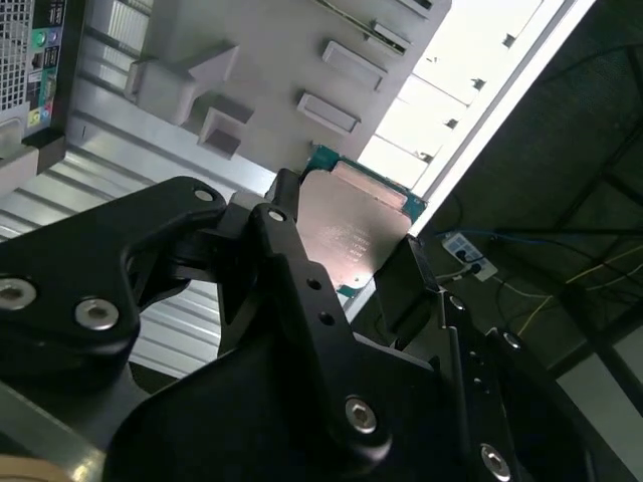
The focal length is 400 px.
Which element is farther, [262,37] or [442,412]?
[262,37]

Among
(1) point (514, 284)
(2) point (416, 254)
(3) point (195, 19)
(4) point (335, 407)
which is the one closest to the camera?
(4) point (335, 407)

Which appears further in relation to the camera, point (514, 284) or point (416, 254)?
point (514, 284)

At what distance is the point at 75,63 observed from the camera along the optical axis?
13.46 inches

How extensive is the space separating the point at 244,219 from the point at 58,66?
0.343 meters

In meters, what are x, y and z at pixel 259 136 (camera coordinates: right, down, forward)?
(-0.058, -0.099, 0.381)

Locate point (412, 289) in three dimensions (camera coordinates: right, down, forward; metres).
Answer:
(0.030, 0.017, 0.130)

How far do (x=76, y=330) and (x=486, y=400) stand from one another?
75mm

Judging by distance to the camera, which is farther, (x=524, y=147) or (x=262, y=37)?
(x=524, y=147)

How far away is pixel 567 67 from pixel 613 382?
3.908 feet

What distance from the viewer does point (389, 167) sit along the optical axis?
398 millimetres

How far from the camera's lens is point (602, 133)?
1.163 m

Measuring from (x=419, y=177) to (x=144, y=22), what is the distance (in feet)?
0.944

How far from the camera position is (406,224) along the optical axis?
14.3 centimetres

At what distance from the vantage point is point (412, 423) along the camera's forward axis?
0.073 m

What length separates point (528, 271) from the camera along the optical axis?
1423 mm

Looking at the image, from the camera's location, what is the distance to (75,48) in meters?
0.336

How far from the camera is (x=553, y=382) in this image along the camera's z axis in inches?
3.93

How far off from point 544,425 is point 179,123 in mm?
233

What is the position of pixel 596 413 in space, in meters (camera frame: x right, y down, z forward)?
(1.069, 0.674, 1.521)

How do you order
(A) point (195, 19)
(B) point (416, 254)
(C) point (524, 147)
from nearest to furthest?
(B) point (416, 254) → (A) point (195, 19) → (C) point (524, 147)

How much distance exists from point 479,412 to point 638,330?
1.618 meters

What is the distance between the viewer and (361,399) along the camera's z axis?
64 millimetres
